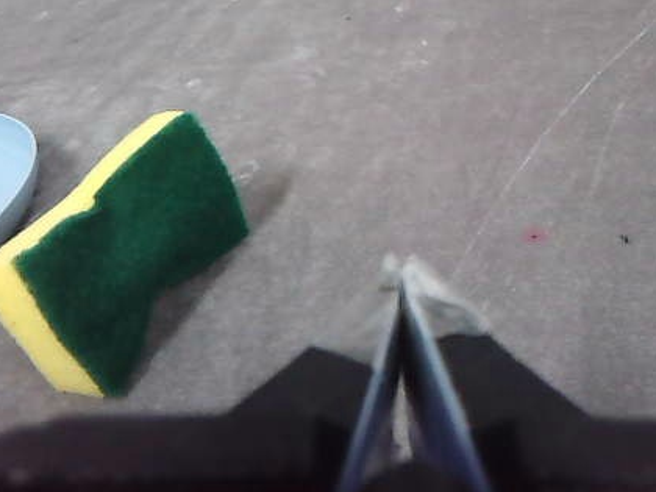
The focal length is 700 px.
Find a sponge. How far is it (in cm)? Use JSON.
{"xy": [72, 286], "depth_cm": 24.5}
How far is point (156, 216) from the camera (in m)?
0.286
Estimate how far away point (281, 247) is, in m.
0.323
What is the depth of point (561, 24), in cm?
46.0
